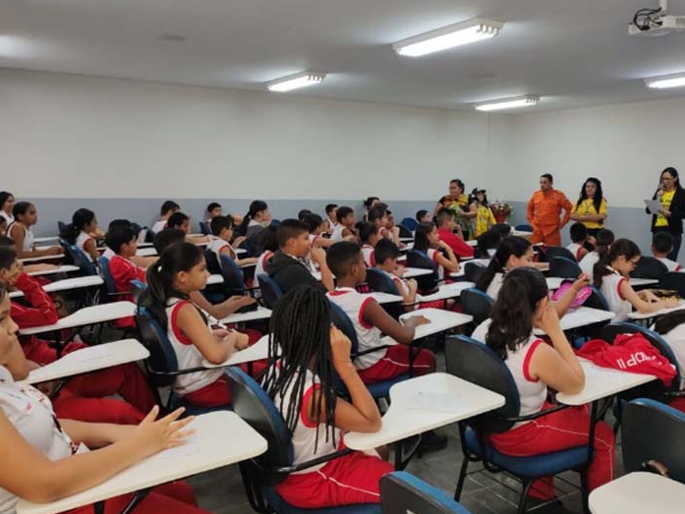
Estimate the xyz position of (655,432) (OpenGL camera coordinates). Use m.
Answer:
(0.95, -0.54, -1.68)

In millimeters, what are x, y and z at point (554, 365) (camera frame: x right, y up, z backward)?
(819, -417, -2164)

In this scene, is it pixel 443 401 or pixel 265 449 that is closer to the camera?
pixel 265 449

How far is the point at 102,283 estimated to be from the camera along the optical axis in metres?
4.81

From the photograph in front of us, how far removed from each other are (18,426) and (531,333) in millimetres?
1789

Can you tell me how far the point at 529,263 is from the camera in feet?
13.9

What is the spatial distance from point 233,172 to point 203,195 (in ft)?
1.94

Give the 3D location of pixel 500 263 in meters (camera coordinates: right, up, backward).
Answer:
(1.12, -0.05, -3.99)

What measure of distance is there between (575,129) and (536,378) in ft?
30.8

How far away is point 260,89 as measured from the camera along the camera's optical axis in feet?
29.7

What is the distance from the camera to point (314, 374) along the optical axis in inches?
74.3

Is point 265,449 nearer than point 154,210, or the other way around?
point 265,449

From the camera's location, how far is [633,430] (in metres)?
1.77

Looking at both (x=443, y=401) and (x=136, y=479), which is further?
(x=443, y=401)

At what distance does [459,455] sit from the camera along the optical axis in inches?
126

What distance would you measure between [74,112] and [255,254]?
350cm

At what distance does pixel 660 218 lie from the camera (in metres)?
7.91

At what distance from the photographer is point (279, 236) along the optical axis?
4.39m

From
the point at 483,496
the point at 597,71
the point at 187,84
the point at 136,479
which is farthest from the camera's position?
the point at 187,84

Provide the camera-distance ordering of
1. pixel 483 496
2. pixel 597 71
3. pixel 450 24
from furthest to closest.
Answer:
pixel 597 71 → pixel 450 24 → pixel 483 496

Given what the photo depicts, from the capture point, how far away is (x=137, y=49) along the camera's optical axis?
627 cm

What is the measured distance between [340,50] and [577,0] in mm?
2612

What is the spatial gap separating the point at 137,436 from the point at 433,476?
1.83 meters
